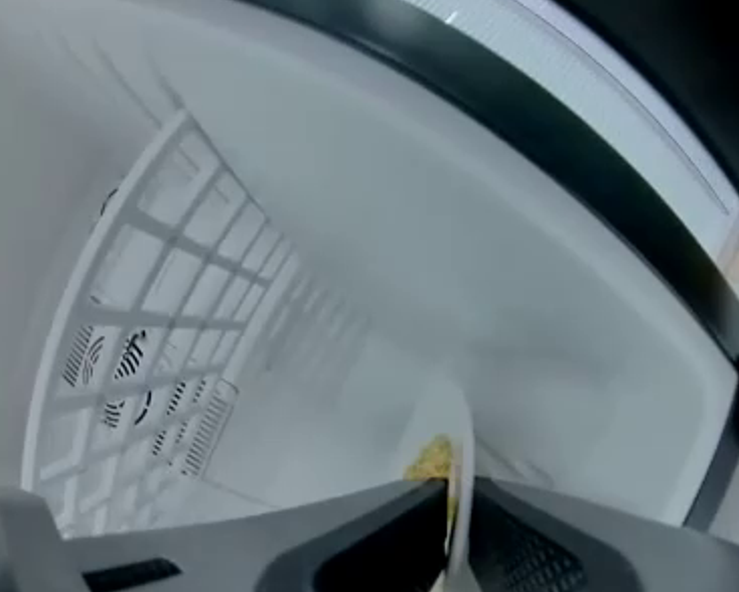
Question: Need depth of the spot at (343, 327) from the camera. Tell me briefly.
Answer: Looks like 25.2cm.

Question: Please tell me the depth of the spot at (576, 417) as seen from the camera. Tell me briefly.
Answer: Somewhere near 8.1cm.

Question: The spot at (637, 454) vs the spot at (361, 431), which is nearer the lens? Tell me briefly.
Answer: The spot at (637, 454), it seems.

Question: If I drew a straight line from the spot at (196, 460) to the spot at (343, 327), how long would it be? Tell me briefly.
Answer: Somewhere around 17.4cm.

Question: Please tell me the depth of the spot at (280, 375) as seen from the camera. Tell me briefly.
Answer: 24.9cm, roughly.

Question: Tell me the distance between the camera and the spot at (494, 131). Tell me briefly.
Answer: Around 4.7cm.

